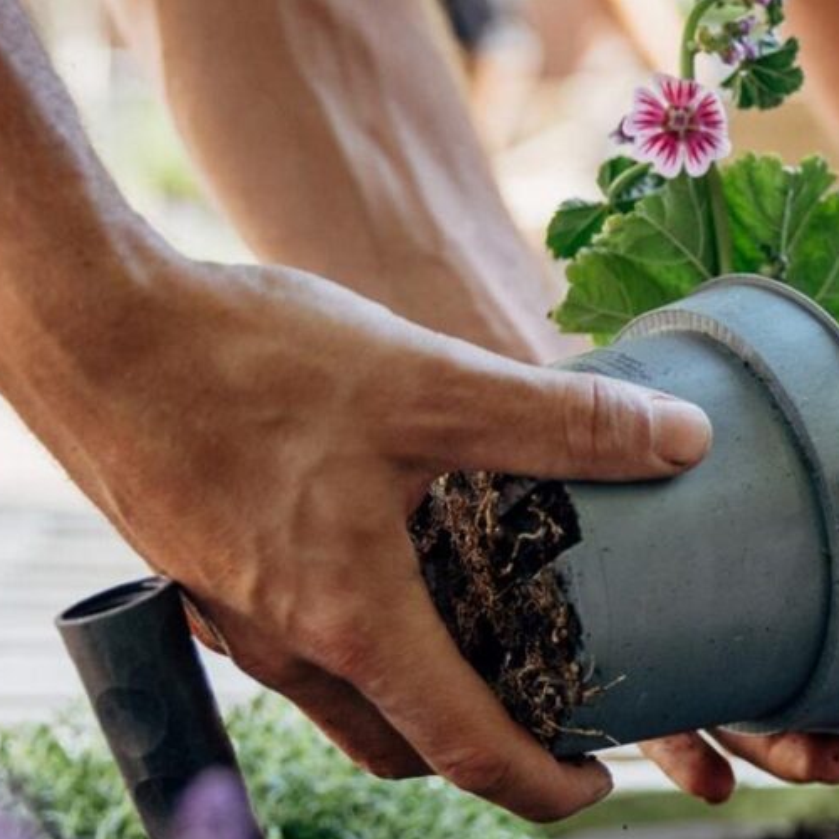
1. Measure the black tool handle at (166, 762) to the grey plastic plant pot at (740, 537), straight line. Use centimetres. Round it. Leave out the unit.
15
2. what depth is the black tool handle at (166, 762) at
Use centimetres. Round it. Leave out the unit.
74
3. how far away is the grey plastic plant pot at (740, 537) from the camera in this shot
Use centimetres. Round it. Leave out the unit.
76
